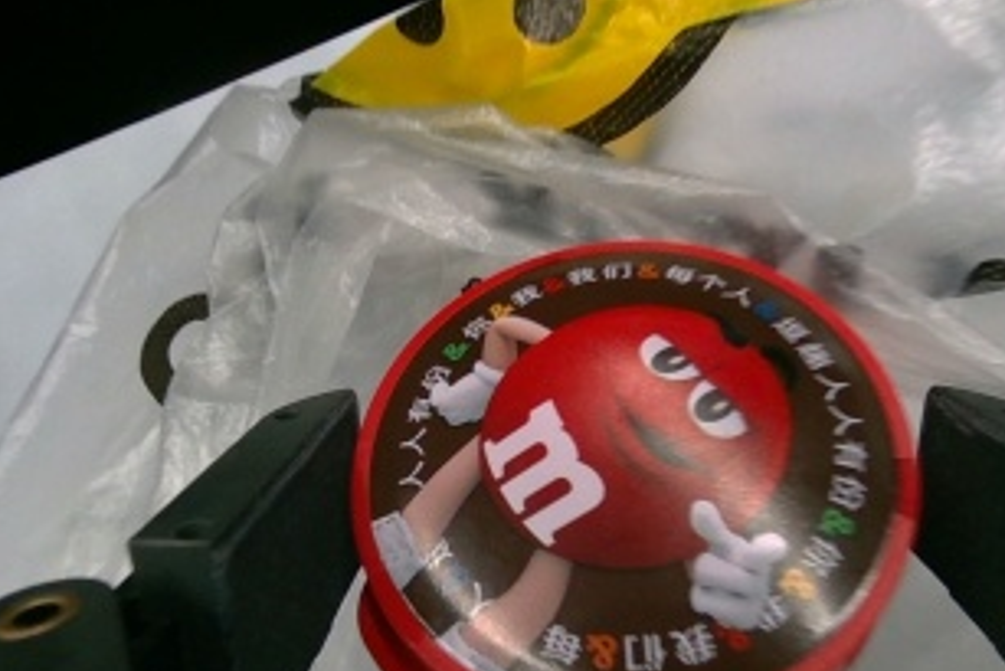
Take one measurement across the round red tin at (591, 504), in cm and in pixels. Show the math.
Actual span ≈ 5.7 cm
Opposite edges: (355, 504), (914, 504)
Span in the image = 914 - 355 = 559 px
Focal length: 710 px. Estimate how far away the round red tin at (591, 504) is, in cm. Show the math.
Distance from the camera = focal length × actual span / span in the image = 710 × 5.7 / 559 = 7.2 cm
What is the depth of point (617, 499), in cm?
7.7
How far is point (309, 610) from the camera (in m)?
0.071
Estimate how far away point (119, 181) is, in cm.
24.2
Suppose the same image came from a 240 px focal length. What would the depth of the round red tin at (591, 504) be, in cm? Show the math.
Distance from the camera = focal length × actual span / span in the image = 240 × 5.7 / 559 = 2.4 cm
